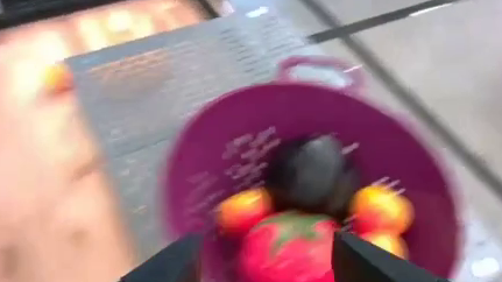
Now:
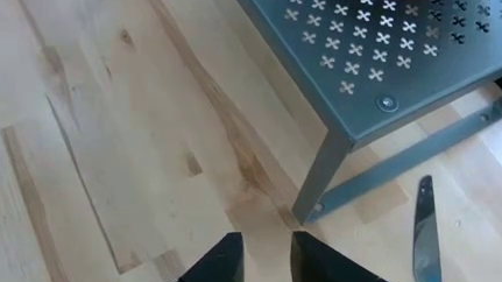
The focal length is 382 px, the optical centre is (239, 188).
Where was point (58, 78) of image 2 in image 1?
[14, 281]
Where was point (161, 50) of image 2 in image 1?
[111, 251]
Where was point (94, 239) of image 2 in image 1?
out of view
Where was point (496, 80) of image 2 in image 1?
hidden
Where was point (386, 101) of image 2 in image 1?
out of view
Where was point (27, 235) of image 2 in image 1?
out of view
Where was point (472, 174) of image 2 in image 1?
out of view
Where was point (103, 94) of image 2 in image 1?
out of view
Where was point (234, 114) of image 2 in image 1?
out of view
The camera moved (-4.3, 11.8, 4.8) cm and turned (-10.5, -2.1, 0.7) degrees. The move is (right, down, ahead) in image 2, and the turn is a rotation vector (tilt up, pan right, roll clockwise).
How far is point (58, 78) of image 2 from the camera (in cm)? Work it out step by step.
Match in image 1: (14, 281)
Lens distortion: small
With the camera's turn undone = (14, 281) rotated by (10.5, 2.1, -0.7) degrees = (39, 211)
Shift in y = 211 - 78 = 133 px
Pixels from centre = 211 - 188 = 23 px
Depth = (focal length * move down - pixels from centre * move ahead) / shift = (382 * 11.8 - 23 * 4.8) / 133 = (4507.6 - 110.4) / 133 = 4397.2 / 133 = 33.1 cm
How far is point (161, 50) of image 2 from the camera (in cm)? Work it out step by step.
Match in image 1: (111, 251)
Lens distortion: small
With the camera's turn undone = (111, 251) rotated by (10.5, 2.1, -0.7) degrees = (128, 182)
Shift in y = 182 - 50 = 132 px
Pixels from centre = 182 - 188 = -6 px
Depth = (focal length * move down - pixels from centre * move ahead) / shift = (382 * 11.8 - (-6) * 4.8) / 132 = (4507.6 - (-28.8)) / 132 = 4536.4 / 132 = 34.4 cm
